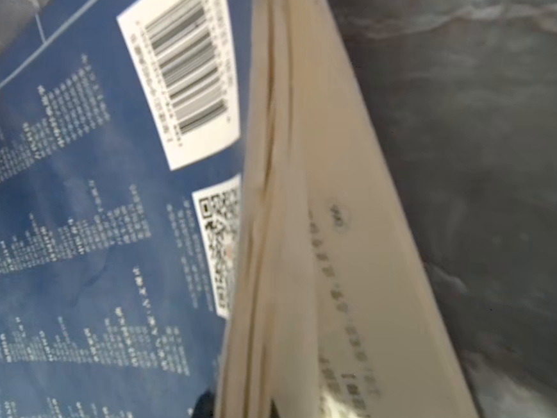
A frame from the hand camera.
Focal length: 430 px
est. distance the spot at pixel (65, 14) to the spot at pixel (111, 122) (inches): 1.2
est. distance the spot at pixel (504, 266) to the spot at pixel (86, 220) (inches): 4.2
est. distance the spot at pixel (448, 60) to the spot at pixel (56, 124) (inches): 4.1
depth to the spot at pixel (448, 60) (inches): 3.3
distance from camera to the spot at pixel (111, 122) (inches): 4.3
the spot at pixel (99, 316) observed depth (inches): 5.3
